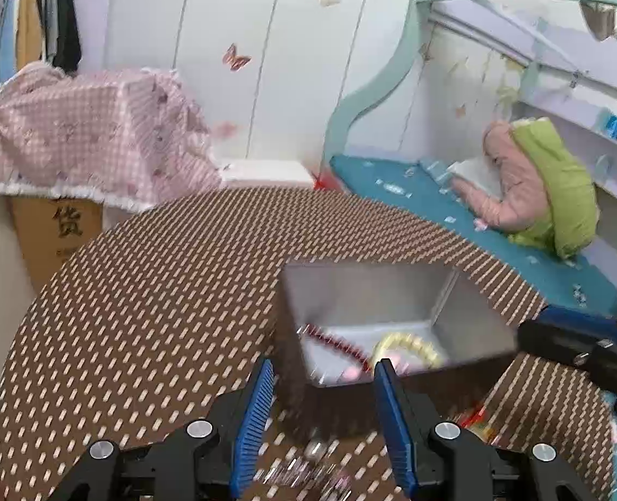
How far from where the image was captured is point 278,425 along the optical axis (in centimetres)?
18.0

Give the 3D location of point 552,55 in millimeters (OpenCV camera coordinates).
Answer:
(1396, -1207, 1304)

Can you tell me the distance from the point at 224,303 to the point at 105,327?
0.101m

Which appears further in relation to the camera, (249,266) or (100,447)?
(249,266)

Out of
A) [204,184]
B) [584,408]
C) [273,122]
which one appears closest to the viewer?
[584,408]

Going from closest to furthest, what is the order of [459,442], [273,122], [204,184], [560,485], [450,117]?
[560,485], [459,442], [204,184], [273,122], [450,117]

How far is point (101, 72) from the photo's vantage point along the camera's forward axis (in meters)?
1.033

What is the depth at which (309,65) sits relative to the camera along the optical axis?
54.71 inches

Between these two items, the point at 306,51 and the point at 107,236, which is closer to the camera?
the point at 107,236

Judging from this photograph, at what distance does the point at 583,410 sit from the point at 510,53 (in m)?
2.024

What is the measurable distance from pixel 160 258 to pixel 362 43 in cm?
151.3

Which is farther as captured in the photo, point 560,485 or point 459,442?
point 459,442

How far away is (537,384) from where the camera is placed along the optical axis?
228mm

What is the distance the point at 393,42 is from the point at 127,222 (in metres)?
1.559

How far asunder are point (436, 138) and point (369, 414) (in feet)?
6.048

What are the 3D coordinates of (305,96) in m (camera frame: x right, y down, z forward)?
(-0.021, -0.739, 1.472)

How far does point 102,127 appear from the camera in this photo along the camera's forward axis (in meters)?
0.693

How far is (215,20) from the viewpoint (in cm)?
116.9

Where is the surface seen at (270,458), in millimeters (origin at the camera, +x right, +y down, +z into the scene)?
(-23, 116, 161)

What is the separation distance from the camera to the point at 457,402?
0.185 metres

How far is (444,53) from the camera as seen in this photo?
1.429 metres

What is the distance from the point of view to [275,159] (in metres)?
1.615

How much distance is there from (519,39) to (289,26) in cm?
132.1
